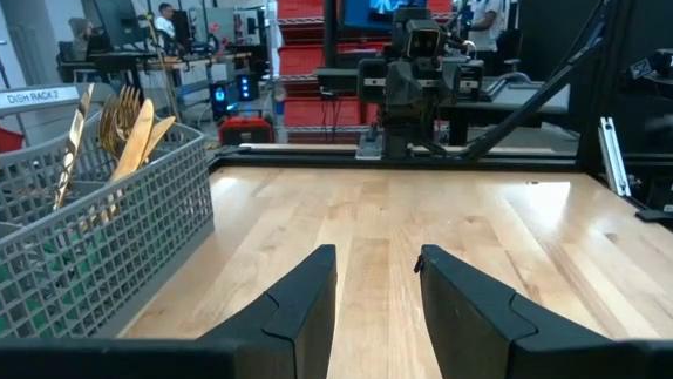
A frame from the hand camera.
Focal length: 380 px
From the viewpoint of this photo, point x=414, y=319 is 35.5 cm away.
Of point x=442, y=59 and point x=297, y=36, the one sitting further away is point x=297, y=36.
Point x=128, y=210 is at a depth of 34.0 cm.
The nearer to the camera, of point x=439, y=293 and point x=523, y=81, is point x=439, y=293.
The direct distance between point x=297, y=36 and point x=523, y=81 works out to 157.8 cm.
